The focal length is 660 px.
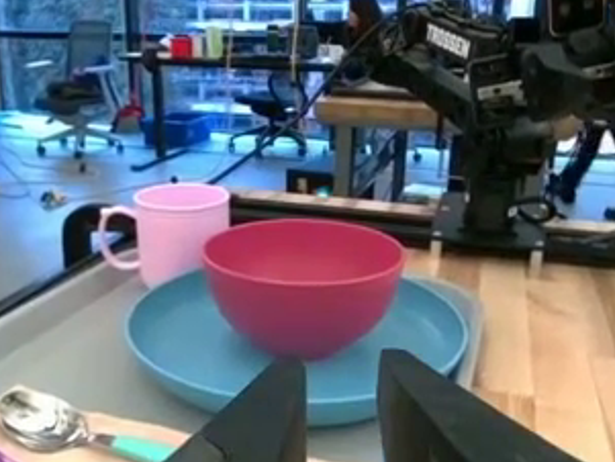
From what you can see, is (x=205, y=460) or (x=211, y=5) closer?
(x=205, y=460)

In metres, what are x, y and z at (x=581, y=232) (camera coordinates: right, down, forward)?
(0.320, 0.002, 0.783)

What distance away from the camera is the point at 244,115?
13.841ft

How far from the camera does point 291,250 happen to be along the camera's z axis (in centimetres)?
54.8

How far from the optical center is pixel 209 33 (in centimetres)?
396.7

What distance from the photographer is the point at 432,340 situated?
50.4 cm

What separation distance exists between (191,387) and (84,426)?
0.224ft

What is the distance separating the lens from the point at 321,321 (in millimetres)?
435

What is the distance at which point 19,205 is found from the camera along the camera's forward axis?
3.947m

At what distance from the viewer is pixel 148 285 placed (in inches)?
23.77

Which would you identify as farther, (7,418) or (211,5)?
(211,5)

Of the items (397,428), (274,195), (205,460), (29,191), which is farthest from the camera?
(29,191)

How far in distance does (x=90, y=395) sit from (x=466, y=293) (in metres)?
0.335

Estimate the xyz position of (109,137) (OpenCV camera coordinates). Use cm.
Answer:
(-134.2, -62.5, 447.5)

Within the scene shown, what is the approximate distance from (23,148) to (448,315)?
4917 mm

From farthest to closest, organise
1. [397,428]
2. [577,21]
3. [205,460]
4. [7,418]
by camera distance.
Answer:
[577,21] > [7,418] > [397,428] > [205,460]

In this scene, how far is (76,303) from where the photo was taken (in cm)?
56.2

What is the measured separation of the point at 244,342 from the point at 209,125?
392.4 centimetres

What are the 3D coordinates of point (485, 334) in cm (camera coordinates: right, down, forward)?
(14.8, 8.6, 55.2)

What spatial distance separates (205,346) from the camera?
490mm

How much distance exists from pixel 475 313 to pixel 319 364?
0.165 meters

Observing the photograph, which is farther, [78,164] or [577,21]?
[78,164]
